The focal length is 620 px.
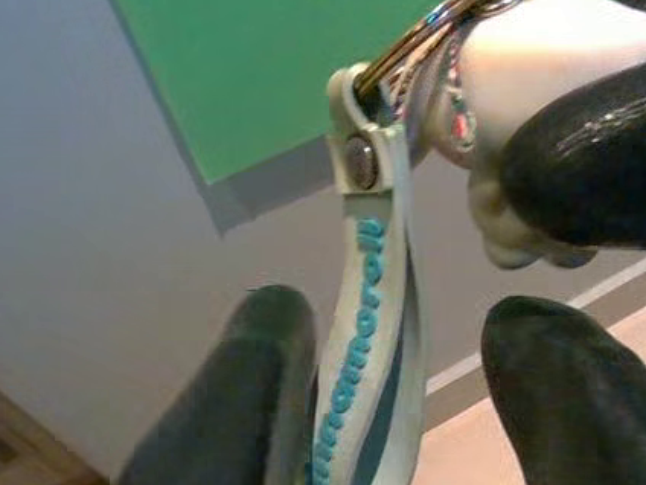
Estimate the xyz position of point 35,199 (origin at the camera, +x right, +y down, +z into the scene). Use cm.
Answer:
(-23.2, -3.4, 51.4)

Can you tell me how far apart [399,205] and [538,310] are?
0.027 metres

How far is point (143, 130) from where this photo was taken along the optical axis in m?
0.512

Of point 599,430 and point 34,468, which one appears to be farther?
point 34,468

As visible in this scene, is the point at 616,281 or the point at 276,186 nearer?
the point at 276,186

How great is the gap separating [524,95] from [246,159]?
47.2cm

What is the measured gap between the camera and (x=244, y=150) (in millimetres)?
540

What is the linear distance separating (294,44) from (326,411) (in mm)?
454

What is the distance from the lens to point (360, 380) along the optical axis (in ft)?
0.285

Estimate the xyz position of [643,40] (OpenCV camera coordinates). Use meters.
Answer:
(0.043, -0.027, 0.081)

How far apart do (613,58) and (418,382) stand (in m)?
0.052

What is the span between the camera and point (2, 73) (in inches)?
17.87

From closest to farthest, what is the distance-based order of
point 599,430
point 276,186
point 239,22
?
point 599,430 → point 239,22 → point 276,186

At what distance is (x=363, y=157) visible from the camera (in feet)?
0.298

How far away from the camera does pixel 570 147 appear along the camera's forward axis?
75 millimetres

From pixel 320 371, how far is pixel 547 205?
0.128 feet

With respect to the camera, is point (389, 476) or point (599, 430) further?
point (389, 476)

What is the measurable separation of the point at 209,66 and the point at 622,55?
0.442m

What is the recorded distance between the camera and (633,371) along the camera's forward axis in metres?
0.073

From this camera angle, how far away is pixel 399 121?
9.1cm

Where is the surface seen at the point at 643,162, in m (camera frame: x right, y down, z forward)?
(0.037, -0.009, 0.071)

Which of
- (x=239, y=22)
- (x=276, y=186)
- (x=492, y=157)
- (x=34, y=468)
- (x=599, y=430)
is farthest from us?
(x=34, y=468)

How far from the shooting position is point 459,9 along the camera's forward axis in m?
0.090
